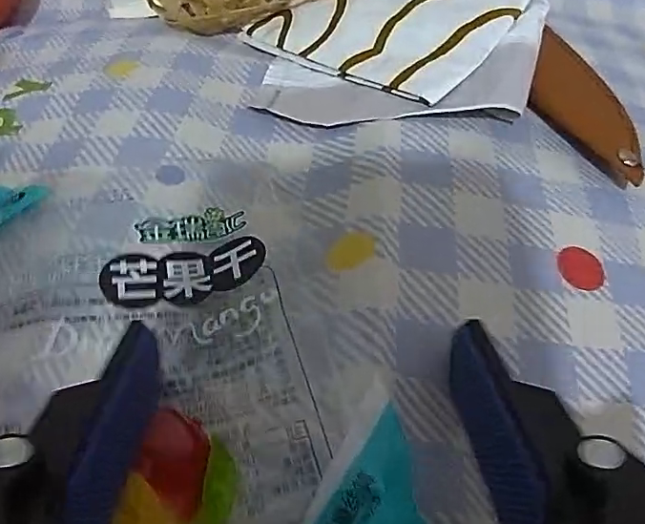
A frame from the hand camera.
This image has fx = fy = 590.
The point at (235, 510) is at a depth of 0.101 metres.
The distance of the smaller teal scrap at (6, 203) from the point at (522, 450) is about 0.159 metres.
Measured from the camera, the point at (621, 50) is 0.249 metres away.
